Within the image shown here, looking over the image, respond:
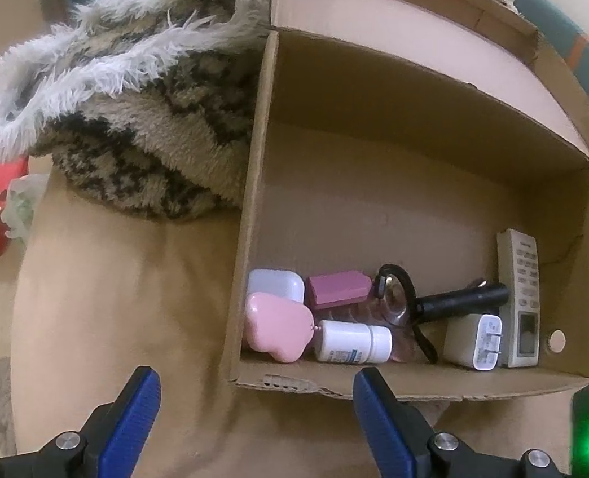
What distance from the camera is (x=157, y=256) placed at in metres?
0.242

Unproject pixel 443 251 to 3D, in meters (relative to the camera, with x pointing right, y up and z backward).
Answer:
(0.126, -0.008, -0.274)

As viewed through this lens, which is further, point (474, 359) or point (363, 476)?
point (474, 359)

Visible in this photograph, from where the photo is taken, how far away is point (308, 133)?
270mm

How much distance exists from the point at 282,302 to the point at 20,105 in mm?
309

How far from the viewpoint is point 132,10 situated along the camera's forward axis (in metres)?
0.232

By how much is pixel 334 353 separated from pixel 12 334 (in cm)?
23.6

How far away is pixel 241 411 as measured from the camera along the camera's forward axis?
0.200 metres

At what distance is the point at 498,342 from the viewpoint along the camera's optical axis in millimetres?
228

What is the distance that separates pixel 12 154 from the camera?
0.210 m

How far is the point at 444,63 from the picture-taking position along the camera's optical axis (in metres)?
0.192

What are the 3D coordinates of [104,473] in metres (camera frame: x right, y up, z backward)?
(-0.042, -0.052, -0.056)

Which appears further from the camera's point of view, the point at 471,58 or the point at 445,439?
the point at 471,58

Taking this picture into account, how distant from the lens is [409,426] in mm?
78

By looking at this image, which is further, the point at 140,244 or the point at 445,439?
the point at 140,244

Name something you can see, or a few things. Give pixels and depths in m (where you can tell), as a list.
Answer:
- white pill bottle [351,341]: 0.206 m
- box [255,212]
- remote [521,302]: 0.254 m
- white charger [475,341]: 0.225 m
- pink case [278,327]: 0.183 m
- furry patterned blanket [143,122]: 0.211 m

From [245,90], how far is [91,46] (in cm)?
15.7

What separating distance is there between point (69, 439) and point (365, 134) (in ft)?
0.892
